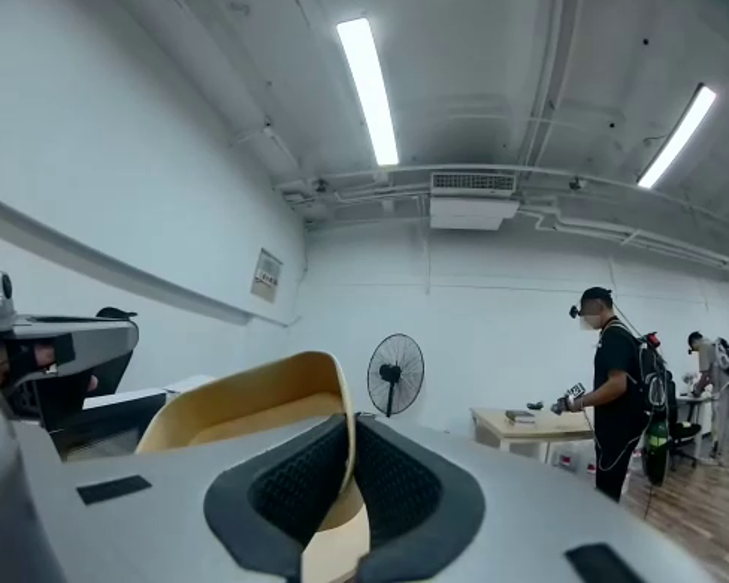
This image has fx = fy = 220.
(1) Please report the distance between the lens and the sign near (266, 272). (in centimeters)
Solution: 248.7 centimeters
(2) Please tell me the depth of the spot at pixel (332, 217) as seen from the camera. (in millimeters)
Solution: 3155 millimeters
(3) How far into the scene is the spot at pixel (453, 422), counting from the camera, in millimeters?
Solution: 2195 millimeters
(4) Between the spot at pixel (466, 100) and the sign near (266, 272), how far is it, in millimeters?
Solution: 2730 millimeters
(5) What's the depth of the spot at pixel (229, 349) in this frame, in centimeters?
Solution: 209.4 centimeters
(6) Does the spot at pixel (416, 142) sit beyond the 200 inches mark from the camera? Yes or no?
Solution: No
